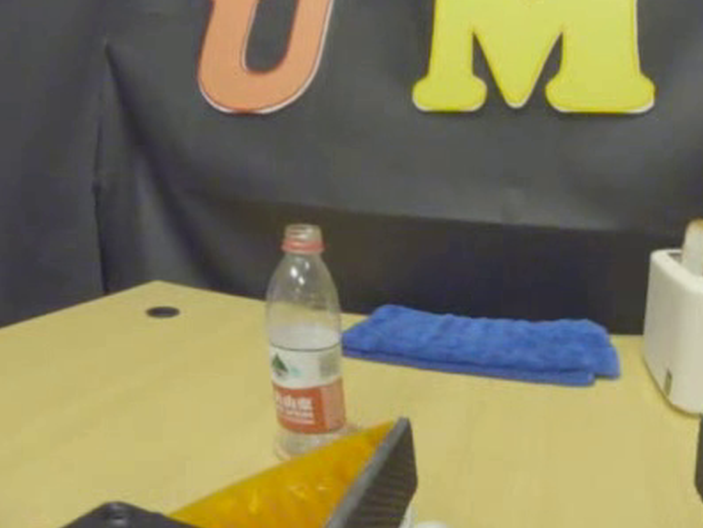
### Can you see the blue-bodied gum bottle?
Nope

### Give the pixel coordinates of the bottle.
x=305, y=341

